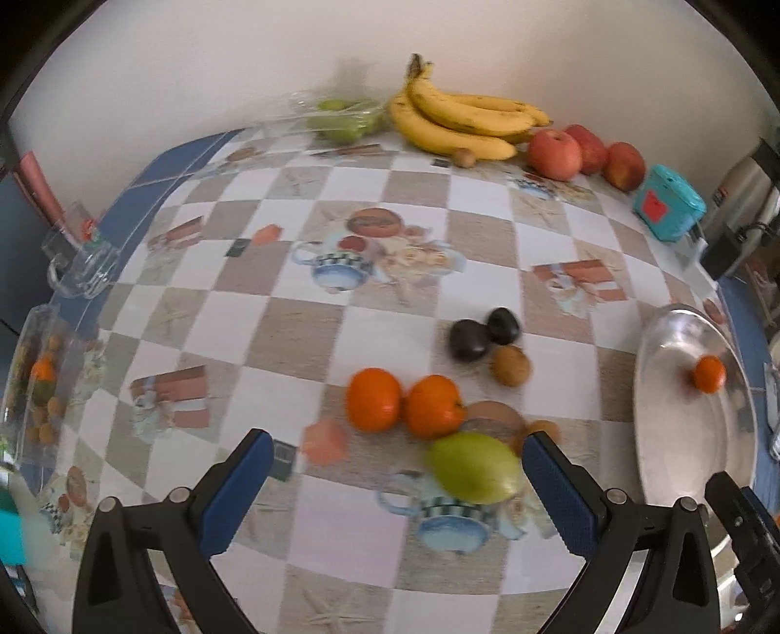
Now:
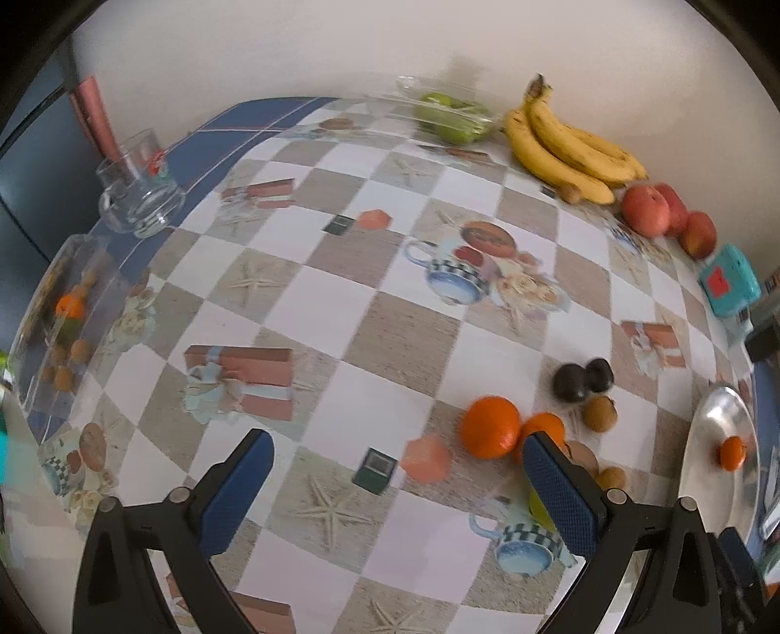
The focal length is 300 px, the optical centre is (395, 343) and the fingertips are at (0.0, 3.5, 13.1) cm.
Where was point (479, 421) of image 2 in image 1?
[357, 395]
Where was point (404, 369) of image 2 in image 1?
[295, 362]
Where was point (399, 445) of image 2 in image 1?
[297, 433]
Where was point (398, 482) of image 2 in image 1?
[300, 467]
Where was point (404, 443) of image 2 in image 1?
[301, 429]
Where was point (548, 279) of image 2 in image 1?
[439, 245]
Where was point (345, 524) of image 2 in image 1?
[263, 513]
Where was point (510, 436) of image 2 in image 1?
[390, 405]
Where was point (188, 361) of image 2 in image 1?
[133, 394]
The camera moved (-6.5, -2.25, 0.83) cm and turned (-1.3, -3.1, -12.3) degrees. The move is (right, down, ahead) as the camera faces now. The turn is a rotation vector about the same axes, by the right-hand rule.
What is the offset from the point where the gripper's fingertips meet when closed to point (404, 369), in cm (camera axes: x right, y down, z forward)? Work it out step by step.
Same point in image 1: (295, 362)
Lens distortion: small
Without the rotation = (295, 362) rotated by (1.3, 3.1, 12.3) degrees = (312, 335)
Shift in x = 312 - 404 = -92 px
Pixels from centre = 312 - 395 = -83 px
Depth = (focal length · move right - pixels from centre · move ahead) / shift = (300 · (-6.5) - (-83) · 0.83) / (-92) = (-1950 - (-68.89)) / (-92) = -1881.11 / (-92) = 20.4 cm
Right of the camera = (x - centre x) · depth / focal length = (404 - 395) · 20.4 / 300 = 0.6 cm
Down from the camera = (y - centre y) · depth / focal length = (369 - 343) · 20.4 / 300 = 1.8 cm
Offset = (right, down, depth) - fingertips = (0.6, 1.8, 20.4) - (0.0, 3.5, 13.1) = (0.6, -1.7, 7.3) cm
Between the fingers? no
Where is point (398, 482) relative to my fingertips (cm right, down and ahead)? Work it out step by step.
Same point in image 1: (300, 467)
Lens distortion: too large to triangulate
Depth by eye ≈ 16.4 cm
Right of the camera ≈ 0.2 cm
Down from the camera ≈ 8.2 cm
Offset = (right, down, depth) - fingertips = (0.2, 8.2, 16.4) - (0.0, 3.5, 13.1) = (0.2, 4.7, 3.3) cm
Between the fingers? no
